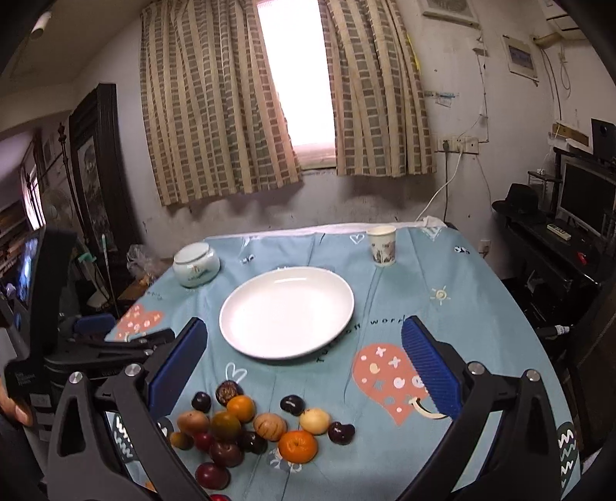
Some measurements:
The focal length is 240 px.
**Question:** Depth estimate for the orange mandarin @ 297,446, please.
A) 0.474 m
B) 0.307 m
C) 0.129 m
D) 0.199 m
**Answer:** D)

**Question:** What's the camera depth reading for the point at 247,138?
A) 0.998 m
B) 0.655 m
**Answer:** A)

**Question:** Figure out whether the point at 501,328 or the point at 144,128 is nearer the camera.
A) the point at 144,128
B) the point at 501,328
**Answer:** B)

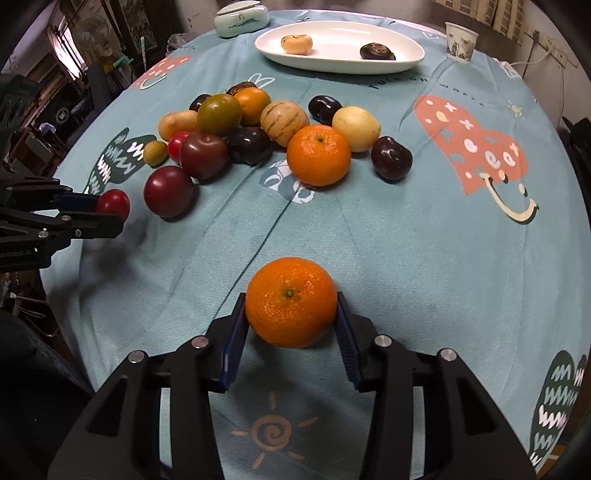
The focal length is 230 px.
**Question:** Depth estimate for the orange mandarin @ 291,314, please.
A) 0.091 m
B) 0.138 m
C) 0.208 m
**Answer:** A)

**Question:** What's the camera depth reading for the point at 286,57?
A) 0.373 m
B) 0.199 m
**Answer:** B)

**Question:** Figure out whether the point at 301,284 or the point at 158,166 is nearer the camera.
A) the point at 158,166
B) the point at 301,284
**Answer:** B)

